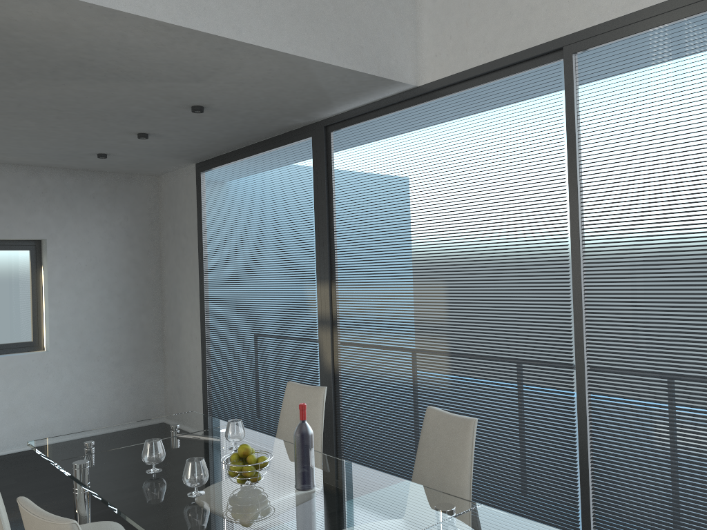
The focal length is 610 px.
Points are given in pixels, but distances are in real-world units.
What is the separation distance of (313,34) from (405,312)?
1.76 m

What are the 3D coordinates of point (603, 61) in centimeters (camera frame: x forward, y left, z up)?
(288, -118, 96)

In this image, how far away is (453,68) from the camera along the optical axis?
3.56 m

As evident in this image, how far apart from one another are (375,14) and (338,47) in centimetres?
38

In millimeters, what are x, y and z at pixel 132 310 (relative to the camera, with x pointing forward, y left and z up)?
(6490, 2346, -479)

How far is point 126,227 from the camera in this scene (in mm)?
6480

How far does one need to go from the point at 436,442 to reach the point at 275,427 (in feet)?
8.92

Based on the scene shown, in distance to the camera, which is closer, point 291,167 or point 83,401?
point 291,167

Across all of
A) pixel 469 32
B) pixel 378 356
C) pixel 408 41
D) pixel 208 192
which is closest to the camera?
pixel 469 32

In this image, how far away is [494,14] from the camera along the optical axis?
3343 mm

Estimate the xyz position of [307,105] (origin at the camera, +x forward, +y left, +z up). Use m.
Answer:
(4.11, 0.31, 1.07)

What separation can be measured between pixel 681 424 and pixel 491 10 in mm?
2299

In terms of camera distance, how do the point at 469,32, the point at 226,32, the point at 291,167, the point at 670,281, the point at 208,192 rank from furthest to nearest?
the point at 208,192 > the point at 291,167 > the point at 469,32 > the point at 226,32 > the point at 670,281

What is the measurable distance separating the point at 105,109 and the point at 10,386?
3155 mm

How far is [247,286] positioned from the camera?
17.5 ft

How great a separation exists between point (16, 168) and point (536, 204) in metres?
4.96

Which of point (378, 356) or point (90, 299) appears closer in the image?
point (378, 356)

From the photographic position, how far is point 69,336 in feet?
19.9

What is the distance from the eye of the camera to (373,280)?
415 cm

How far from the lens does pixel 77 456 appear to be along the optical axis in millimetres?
2903

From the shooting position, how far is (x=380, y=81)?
3.65 metres

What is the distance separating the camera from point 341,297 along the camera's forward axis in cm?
441

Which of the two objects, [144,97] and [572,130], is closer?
[572,130]
